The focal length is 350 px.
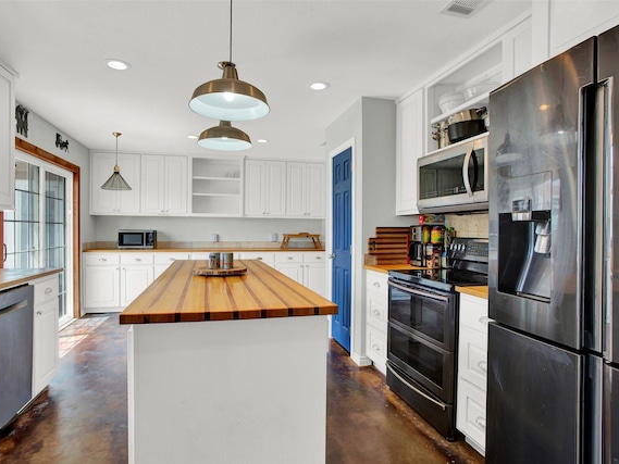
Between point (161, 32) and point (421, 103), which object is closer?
point (161, 32)

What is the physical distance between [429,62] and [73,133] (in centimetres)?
398

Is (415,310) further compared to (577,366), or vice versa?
(415,310)

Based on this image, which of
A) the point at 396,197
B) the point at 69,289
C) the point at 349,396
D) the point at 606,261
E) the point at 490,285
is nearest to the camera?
the point at 606,261

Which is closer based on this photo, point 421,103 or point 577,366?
point 577,366

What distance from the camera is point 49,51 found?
2.21 metres

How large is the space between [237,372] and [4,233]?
10.0ft

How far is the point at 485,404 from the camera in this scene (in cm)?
177

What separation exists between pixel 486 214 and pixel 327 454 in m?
1.86

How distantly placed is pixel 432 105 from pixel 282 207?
3.18 m

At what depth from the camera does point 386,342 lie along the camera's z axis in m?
2.74

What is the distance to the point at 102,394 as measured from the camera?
2484 millimetres

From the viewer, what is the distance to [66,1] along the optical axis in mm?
1745

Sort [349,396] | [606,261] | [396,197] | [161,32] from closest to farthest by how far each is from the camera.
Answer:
[606,261]
[161,32]
[349,396]
[396,197]

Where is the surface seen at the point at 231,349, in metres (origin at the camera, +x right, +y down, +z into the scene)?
(-0.30, 0.45, 1.34)

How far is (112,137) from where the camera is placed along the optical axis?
428 cm

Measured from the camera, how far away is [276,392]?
4.53 ft

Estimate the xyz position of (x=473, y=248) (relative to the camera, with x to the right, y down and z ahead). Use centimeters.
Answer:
(117, 12, 256)

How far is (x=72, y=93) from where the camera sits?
2.89 meters

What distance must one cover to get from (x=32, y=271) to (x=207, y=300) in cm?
191

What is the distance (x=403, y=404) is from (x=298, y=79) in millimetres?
2468

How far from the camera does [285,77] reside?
2.64 m

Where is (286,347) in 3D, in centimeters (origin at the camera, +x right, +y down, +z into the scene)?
(-9, 46, 139)
